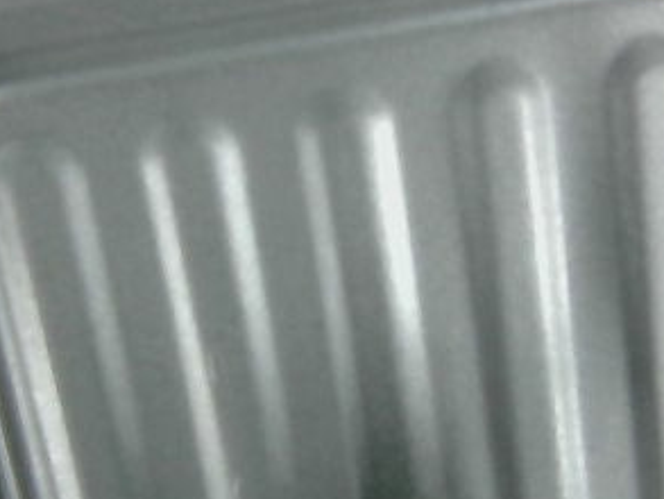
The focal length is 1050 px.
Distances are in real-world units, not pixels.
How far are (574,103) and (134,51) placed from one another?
0.186 feet

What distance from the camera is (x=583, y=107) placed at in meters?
0.137

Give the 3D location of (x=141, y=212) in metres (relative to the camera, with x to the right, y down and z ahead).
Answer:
(-0.025, -0.005, 0.139)

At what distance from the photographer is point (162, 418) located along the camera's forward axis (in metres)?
0.145

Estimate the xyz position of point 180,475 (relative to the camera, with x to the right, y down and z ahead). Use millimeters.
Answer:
(-21, 32, 147)

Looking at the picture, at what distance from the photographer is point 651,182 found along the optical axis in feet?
0.455

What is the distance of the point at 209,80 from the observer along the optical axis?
13.5 cm

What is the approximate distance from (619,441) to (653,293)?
2.2 centimetres

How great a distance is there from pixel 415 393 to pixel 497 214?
0.089 ft

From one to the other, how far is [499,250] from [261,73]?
0.128 feet

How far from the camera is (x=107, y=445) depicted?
146 millimetres

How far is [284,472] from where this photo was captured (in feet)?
0.482

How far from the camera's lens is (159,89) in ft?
0.444

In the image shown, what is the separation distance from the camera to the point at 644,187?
0.139 meters

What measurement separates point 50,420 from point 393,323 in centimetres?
4.9

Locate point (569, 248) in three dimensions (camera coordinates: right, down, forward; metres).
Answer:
(0.032, 0.000, 0.141)

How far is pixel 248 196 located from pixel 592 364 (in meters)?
0.053

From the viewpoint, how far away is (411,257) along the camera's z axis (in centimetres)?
14.1
